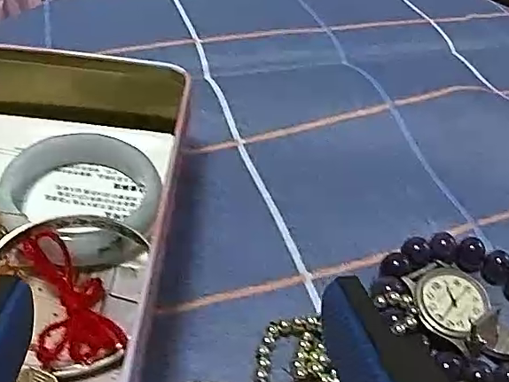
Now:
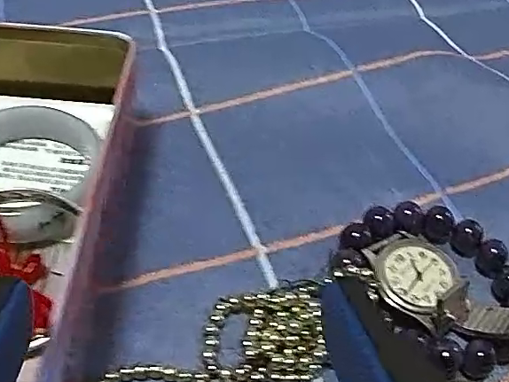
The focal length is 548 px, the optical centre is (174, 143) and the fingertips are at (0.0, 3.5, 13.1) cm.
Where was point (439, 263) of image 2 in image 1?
[472, 291]
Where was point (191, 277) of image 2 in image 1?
[243, 302]
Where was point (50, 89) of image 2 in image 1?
[99, 115]
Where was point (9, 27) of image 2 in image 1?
[60, 54]
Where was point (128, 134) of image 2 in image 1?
[180, 163]
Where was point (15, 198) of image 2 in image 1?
[77, 224]
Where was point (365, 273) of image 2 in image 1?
[405, 299]
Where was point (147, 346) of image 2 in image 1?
[203, 366]
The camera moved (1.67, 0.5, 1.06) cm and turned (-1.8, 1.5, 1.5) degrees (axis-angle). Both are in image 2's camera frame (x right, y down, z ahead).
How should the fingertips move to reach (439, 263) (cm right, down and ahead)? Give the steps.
Match in image 1: (472, 291)
Lens distortion: too large to triangulate
Depth ≈ 18.8 cm
Right of the camera ≈ 10.1 cm
Down from the camera ≈ 4.6 cm
From the fingertips = (right, down, depth) − fingertips = (10.1, 4.6, 18.8) − (0.0, 3.5, 13.1) = (10.1, 1.1, 5.7) cm
Between the fingers? no
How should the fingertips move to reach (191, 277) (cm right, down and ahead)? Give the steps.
Match in image 1: (243, 302)
Lens distortion: small
Without the rotation = (243, 302) rotated by (1.8, -1.5, -1.5) degrees = (232, 281)
Disparity in x = 232 − 191 = 41 px
Pixels from centre = 232 − 174 = 58 px
Depth = (focal length × move right − pixels from centre × move ahead) / disparity = (548 × 1.67 − 58 × 1.06) / 41 = (915.16 − 61.48) / 41 = 853.68 / 41 = 20.8 cm
Right of the camera = (x − centre x) × depth / focal length = (191 − 174) × 20.8 / 548 = 0.6 cm
Down from the camera = (y − centre y) × depth / focal length = (277 − 143) × 20.8 / 548 = 5.1 cm
From the fingertips = (right, down, depth) − fingertips = (0.6, 5.1, 20.8) − (0.0, 3.5, 13.1) = (0.6, 1.6, 7.7) cm
Between the fingers? no
